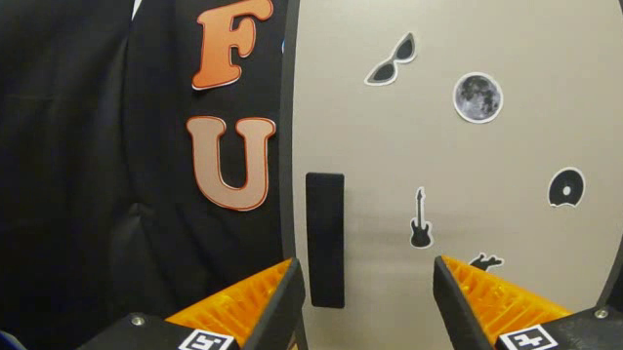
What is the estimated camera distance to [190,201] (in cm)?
106.2

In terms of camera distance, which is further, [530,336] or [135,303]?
[135,303]

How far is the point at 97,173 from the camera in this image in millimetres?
905

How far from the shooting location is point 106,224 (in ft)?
3.03

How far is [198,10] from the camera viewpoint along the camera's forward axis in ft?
3.23

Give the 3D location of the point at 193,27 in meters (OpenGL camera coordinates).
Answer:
(-0.454, 0.582, -0.994)

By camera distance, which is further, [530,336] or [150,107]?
[150,107]

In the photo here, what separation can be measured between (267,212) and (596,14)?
38.08 inches

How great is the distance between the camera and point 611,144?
20.2 centimetres

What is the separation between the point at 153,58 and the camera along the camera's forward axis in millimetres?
1021

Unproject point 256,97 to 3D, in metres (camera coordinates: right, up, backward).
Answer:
(-0.176, 0.269, -0.952)

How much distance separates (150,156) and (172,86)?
29.4 cm

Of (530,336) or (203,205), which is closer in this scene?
(530,336)

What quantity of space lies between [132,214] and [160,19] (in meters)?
0.83

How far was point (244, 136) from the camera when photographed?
3.188 ft

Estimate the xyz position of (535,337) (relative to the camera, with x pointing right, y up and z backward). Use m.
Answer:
(0.056, -0.056, -0.061)

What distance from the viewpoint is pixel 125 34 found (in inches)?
37.74

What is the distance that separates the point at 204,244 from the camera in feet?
3.54

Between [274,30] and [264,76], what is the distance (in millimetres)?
177

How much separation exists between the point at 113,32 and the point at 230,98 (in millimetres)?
568

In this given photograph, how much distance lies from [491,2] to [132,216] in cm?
118.1
